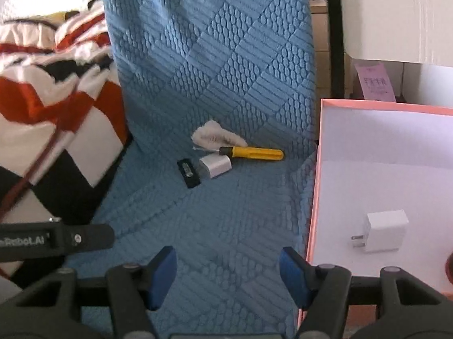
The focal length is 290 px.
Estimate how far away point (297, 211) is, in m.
0.420
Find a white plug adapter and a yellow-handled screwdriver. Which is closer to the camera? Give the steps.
White plug adapter: at (384, 232), depth: about 31.4 cm
Yellow-handled screwdriver: at (253, 153), depth: about 51.8 cm
Compare the depths: 31.4 < 51.8
Answer: white plug adapter
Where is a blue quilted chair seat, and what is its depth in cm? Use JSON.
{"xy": [223, 215], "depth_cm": 44.3}
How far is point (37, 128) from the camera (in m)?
0.403
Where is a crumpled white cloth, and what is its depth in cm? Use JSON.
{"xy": [218, 136], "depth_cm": 51.4}
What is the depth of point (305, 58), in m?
0.420
